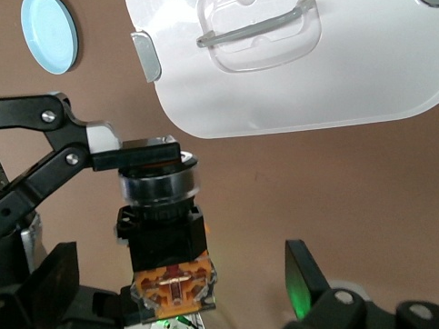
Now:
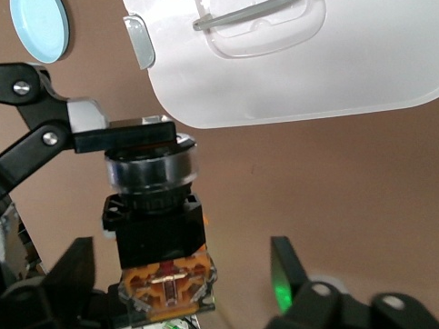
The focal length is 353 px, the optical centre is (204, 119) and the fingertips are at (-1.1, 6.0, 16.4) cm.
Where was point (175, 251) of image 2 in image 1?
[180, 256]
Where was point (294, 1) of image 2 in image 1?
[292, 20]
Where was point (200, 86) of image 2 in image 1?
[204, 98]
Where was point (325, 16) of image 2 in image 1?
[321, 34]
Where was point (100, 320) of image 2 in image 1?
[114, 317]
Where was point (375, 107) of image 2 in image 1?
[371, 119]
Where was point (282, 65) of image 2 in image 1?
[281, 79]
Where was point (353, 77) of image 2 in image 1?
[348, 91]
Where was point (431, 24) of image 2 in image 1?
[419, 42]
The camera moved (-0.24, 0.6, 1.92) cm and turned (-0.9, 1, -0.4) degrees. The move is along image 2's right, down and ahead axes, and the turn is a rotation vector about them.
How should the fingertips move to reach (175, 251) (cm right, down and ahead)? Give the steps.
Match in image 1: (180, 256)
Lens distortion: small
Without the rotation = (180, 256) rotated by (0.9, -1, 0.4) degrees = (173, 250)
Disparity in x = 173 - 175 = -2 px, too small to triangulate
Depth ≈ 12.6 cm
Right of the camera = (x - centre x) · depth / focal length = (175 - 204) · 12.6 / 353 = -1.0 cm
Down from the camera = (y - centre y) · depth / focal length = (251 - 119) · 12.6 / 353 = 4.7 cm
Offset = (right, down, depth) - fingertips = (-1.0, 4.7, 12.6) - (-1.1, 6.0, 16.4) = (0.1, -1.3, -3.8) cm
Between the fingers? maybe
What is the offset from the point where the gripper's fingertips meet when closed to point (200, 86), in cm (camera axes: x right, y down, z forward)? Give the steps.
Match in image 1: (204, 98)
Lens distortion: small
Without the rotation = (204, 98) rotated by (0.9, -1, 0.4) degrees = (198, 92)
Disparity in y = 92 - 86 = 6 px, too small to triangulate
Depth ≈ 40.1 cm
Right of the camera = (x - centre x) · depth / focal length = (200 - 204) · 40.1 / 353 = -0.5 cm
Down from the camera = (y - centre y) · depth / focal length = (86 - 119) · 40.1 / 353 = -3.7 cm
Offset = (right, down, depth) - fingertips = (-0.5, -3.7, 40.1) - (-1.1, 6.0, 16.4) = (0.6, -9.7, 23.7) cm
Between the fingers? no
